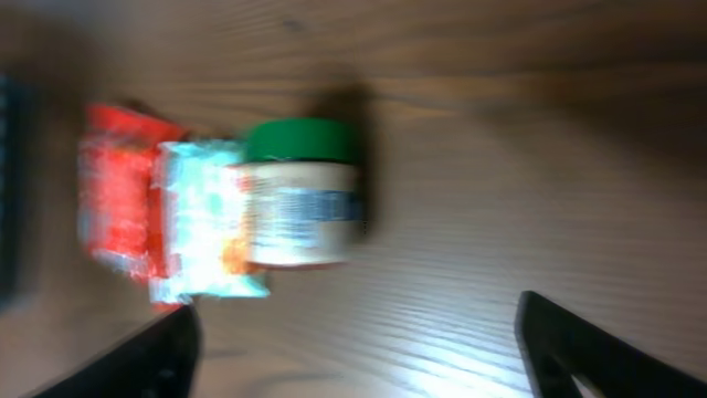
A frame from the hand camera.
**Question:** Say the depth of the surface at (604, 51). (in millimeters) Reply in plain English.
**Answer:** 178 mm.

**Question:** Estimate how far from the lens the surface at (412, 200) is. (in millimeters) Reply in plain English.
**Answer:** 227 mm.

**Question:** Compute the depth of the surface at (40, 194) in camera coordinates. (in millimeters) Reply in plain English.
**Answer:** The depth is 485 mm.

**Question:** the depth at the surface at (646, 48)? (in millimeters) Reply in plain English.
**Answer:** Somewhere near 170 mm.

**Question:** What distance is the surface at (181, 264) from the camera at? (in millimeters) Reply in plain English.
**Answer:** The depth is 298 mm.

**Question:** What depth would a depth sensor at the camera report for the surface at (380, 70)? (in millimeters) Reply in plain English.
**Answer:** About 237 mm from the camera.

